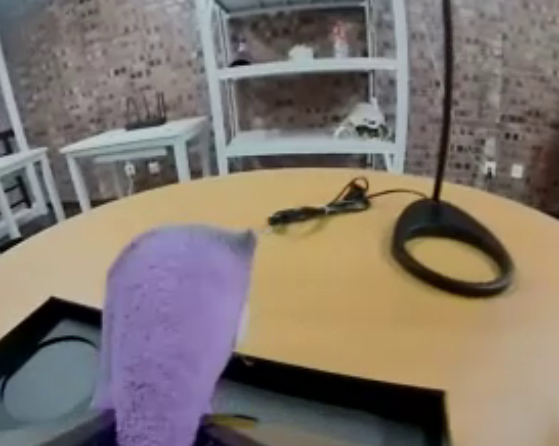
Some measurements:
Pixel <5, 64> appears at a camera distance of 7 ft.
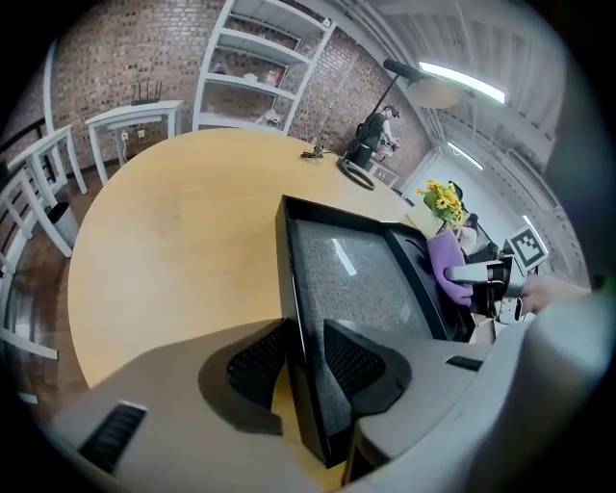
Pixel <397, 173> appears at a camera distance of 9 ft.
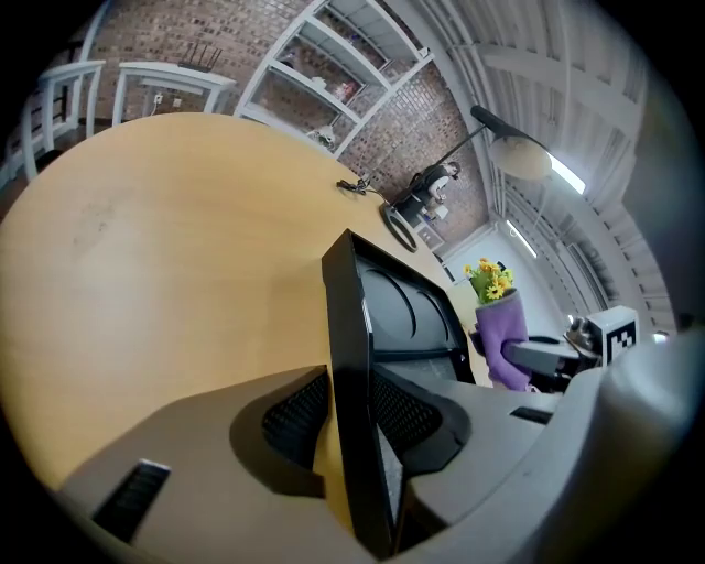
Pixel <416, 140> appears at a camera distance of 6 ft.
